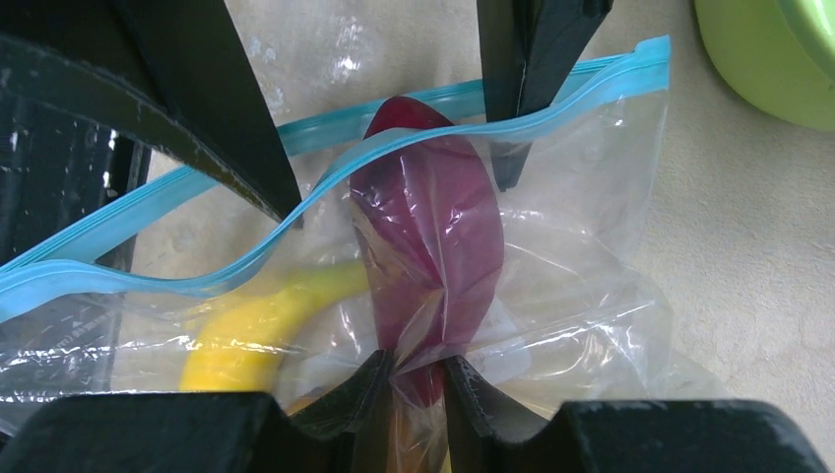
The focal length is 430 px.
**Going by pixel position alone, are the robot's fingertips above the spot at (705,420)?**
Yes.

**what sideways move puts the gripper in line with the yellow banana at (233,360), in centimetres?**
Left by 8.4 centimetres.

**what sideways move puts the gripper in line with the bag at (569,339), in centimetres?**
Right by 6.5 centimetres.

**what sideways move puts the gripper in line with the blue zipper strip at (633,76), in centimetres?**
Right by 7.3 centimetres.

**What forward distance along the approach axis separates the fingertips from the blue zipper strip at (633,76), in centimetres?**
5.7 centimetres.

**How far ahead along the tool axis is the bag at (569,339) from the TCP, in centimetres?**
2.3 centimetres.

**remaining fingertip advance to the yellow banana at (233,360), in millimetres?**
24 millimetres.

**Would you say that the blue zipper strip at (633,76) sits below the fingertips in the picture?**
No.

